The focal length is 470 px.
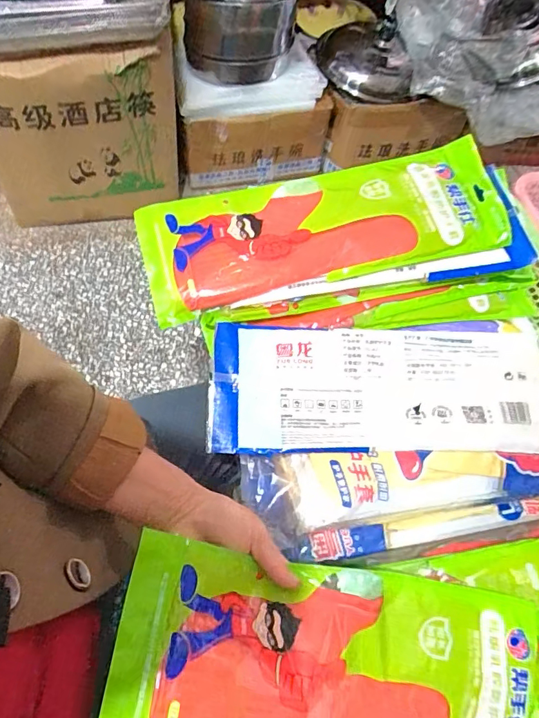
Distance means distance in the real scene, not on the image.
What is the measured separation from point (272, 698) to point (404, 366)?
35.8 centimetres

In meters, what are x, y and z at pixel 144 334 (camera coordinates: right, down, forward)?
(-0.344, -0.064, 1.192)

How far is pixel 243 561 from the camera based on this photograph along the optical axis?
0.388 metres

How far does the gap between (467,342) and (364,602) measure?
32.4 cm

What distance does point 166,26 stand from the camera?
0.945 metres

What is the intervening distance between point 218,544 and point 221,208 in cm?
38.8

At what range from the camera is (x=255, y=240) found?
0.570 meters

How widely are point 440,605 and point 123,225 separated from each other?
124.8 centimetres

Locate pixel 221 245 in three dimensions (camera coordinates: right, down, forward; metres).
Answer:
(-0.065, -0.136, 0.561)

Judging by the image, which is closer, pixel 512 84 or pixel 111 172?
pixel 111 172

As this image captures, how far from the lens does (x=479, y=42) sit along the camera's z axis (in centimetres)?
139.3

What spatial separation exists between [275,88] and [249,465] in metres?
1.209

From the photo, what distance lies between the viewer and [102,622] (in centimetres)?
34.6

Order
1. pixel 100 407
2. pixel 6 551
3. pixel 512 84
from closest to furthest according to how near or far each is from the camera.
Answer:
pixel 6 551 < pixel 100 407 < pixel 512 84

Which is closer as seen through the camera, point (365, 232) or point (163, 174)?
point (365, 232)

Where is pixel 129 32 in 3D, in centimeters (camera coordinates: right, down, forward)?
(-29.3, -65.8, 92.7)

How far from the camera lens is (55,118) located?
3.377 feet

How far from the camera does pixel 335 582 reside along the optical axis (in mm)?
418

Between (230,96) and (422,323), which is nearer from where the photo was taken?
(422,323)

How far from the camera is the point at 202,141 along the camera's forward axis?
1334 mm

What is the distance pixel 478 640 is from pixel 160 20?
1.125 metres

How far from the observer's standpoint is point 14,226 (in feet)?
4.259

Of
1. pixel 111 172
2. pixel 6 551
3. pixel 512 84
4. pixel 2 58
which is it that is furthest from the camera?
pixel 512 84
